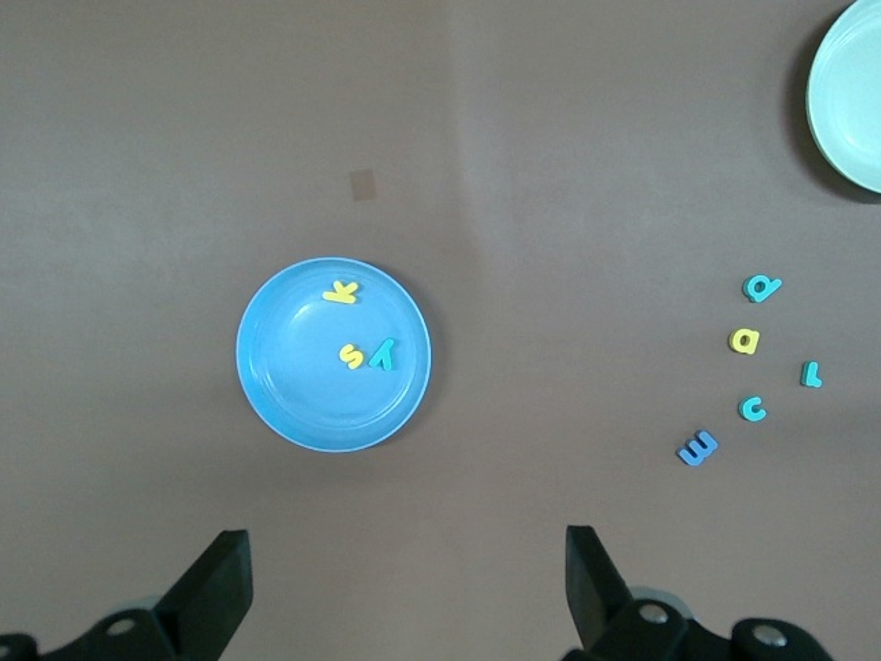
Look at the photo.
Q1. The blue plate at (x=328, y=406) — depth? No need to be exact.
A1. around 563 mm

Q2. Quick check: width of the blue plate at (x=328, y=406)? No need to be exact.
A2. around 196 mm

